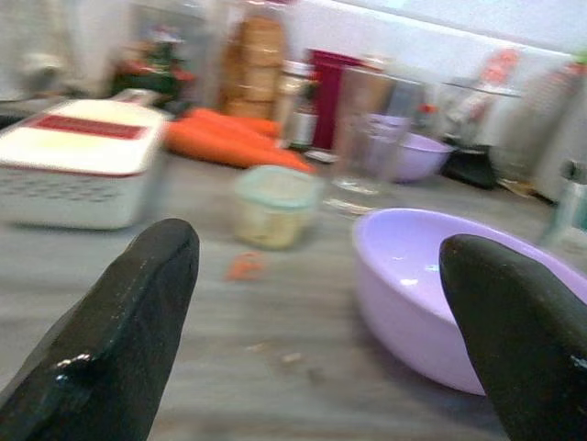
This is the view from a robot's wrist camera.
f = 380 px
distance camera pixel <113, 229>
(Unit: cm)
approx. 29.2 cm
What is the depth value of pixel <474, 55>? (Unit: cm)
approx. 69.2 cm
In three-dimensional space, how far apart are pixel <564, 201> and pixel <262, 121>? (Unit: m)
approx. 0.419 m
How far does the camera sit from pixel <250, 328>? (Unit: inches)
approx. 8.7 in
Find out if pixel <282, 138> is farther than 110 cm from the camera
no
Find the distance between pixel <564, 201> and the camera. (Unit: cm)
approx. 32.1 cm
